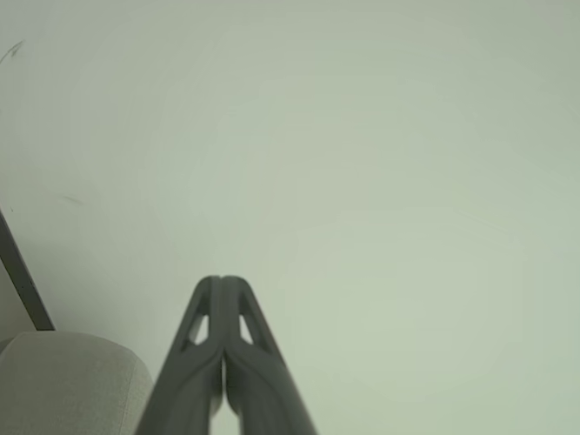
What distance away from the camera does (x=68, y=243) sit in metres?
0.82

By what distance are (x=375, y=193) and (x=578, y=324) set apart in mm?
648

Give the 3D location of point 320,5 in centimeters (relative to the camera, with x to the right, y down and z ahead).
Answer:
(4.5, -32.9, 70.2)

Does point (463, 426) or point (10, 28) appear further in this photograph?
point (463, 426)

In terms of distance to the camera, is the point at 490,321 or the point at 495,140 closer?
the point at 495,140

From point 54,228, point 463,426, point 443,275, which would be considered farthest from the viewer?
point 463,426

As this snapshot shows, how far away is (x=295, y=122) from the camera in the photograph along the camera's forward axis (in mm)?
778

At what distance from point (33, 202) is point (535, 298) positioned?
111.3cm

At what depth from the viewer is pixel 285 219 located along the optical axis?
0.86 meters

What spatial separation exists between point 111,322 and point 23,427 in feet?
1.19

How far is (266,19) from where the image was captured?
0.70 metres

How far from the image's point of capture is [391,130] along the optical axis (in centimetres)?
80.9

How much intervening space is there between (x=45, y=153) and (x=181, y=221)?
279 millimetres

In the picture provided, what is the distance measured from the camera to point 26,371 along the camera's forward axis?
671 millimetres

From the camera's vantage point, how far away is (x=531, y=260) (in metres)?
0.98

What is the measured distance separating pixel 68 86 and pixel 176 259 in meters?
0.39

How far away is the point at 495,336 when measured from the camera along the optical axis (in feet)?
3.52

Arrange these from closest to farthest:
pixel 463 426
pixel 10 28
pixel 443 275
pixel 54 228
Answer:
pixel 10 28
pixel 54 228
pixel 443 275
pixel 463 426

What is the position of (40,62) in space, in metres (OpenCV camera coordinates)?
(-0.406, -0.256, 0.662)

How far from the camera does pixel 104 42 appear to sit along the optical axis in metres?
0.67

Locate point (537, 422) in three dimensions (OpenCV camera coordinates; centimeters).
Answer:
(71.9, 59.6, 125.8)

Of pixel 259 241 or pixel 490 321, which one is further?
pixel 490 321

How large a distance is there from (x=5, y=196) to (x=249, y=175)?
47.2 centimetres
